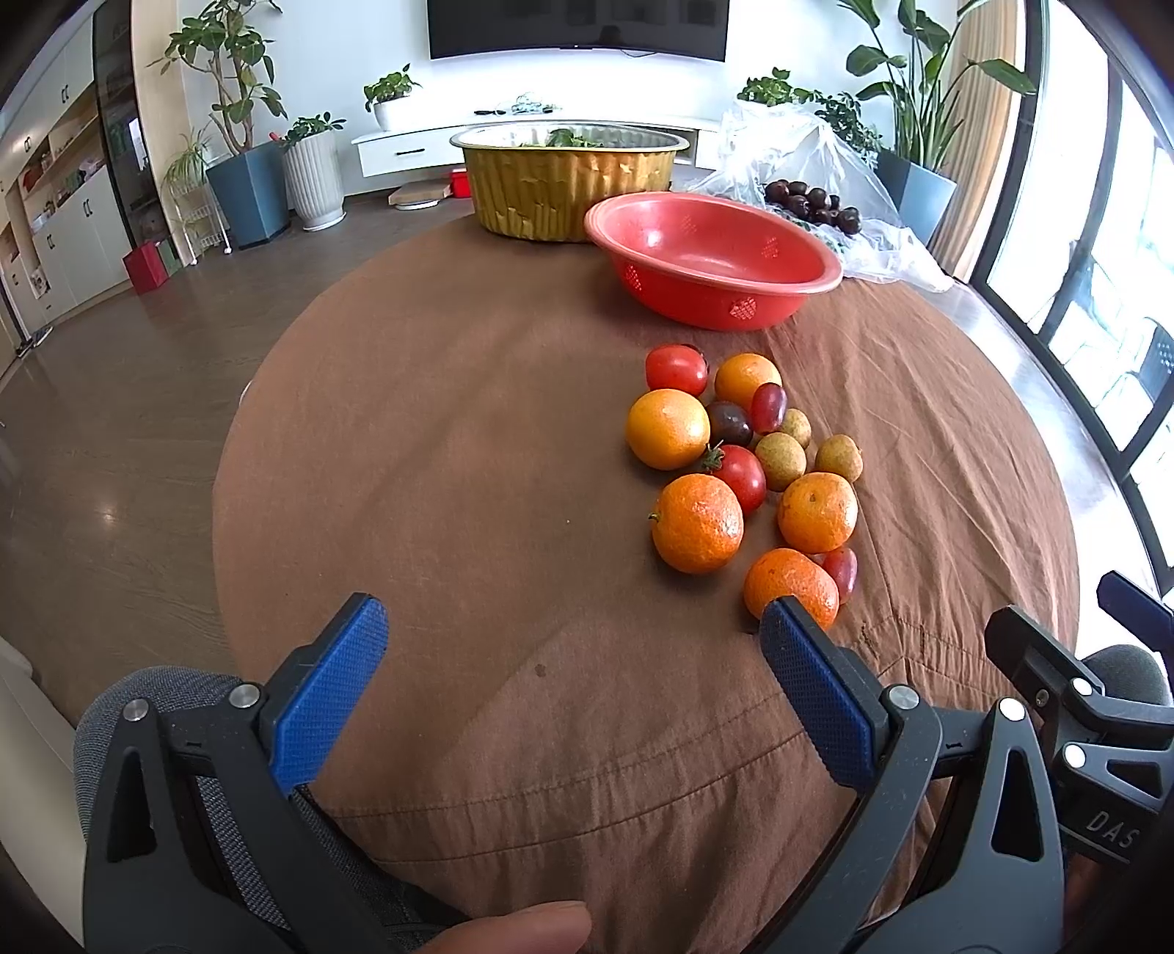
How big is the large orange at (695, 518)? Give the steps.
Physical size ≈ 3.9 cm
Endpoints: (689, 474), (704, 573)
Apparent size = √((704 − 689)² + (573 − 474)²) = 100 px
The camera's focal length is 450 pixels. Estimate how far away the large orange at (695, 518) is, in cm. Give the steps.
Distance from the camera = focal length × physical size / apparent size = 450 × 3.9 / 100 = 17.6 cm
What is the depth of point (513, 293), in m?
0.329
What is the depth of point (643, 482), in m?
0.214
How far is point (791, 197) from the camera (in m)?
0.402
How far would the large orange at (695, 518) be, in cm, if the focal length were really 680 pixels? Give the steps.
Distance from the camera = focal length × physical size / apparent size = 680 × 3.9 / 100 = 26.5 cm
